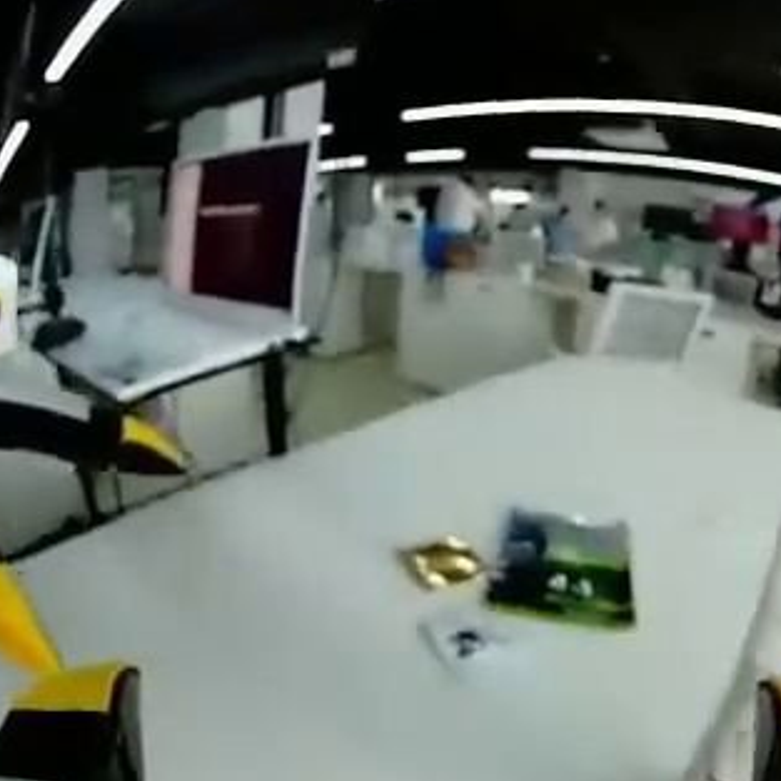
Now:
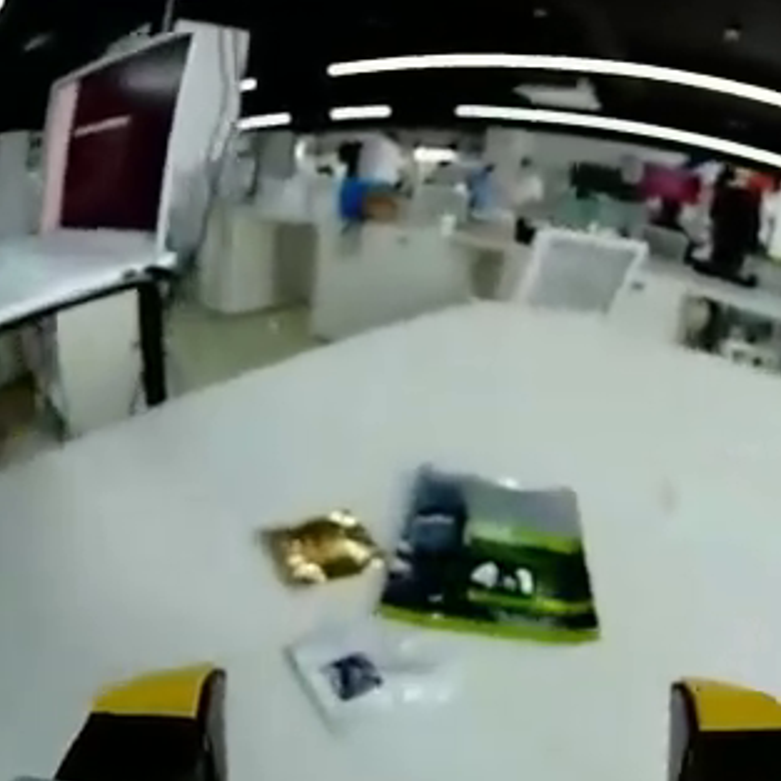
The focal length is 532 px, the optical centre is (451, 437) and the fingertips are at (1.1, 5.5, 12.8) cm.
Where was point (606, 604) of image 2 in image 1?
[645, 605]
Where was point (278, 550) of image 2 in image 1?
[409, 563]
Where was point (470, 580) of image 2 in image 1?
[547, 586]
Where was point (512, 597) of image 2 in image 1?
[577, 599]
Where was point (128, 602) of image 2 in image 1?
[300, 596]
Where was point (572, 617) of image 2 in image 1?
[618, 613]
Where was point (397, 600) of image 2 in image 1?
[497, 598]
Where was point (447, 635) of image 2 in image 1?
[532, 621]
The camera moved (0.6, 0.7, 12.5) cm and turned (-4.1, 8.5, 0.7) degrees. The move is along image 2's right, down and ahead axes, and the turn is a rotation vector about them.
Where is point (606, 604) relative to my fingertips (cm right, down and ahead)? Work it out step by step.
Same point in image 1: (645, 605)
Lens distortion: too large to triangulate
Estimated depth ~ 28.4 cm
Right of the camera ~ 8.9 cm
Down from the camera ~ 9.5 cm
From the fingertips = (right, down, depth) - fingertips = (8.9, 9.5, 28.4) - (1.1, 5.5, 12.8) = (7.8, 4.0, 15.6) cm
Between the fingers? no
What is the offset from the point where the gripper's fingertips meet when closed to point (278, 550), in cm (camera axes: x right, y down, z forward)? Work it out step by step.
Same point in image 1: (409, 563)
Lens distortion: too large to triangulate
Estimated depth ~ 29.6 cm
Right of the camera ~ -10.2 cm
Down from the camera ~ 6.6 cm
From the fingertips = (right, down, depth) - fingertips = (-10.2, 6.6, 29.6) - (1.1, 5.5, 12.8) = (-11.3, 1.1, 16.8) cm
Between the fingers? no
